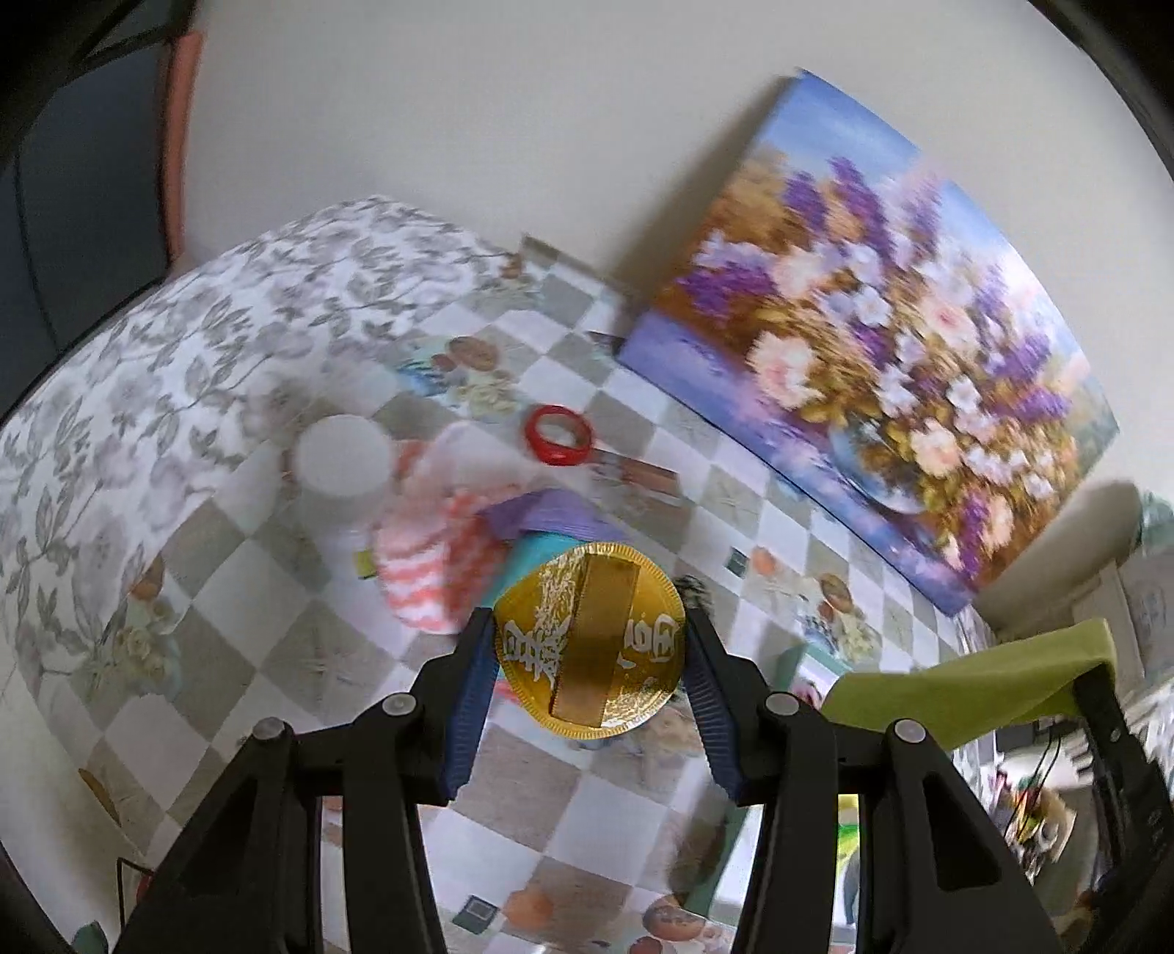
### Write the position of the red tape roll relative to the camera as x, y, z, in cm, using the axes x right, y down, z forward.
(-2.9, -4.1, 35.6)

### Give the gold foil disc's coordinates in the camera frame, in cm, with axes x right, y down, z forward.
(-1.2, 2.7, 11.0)

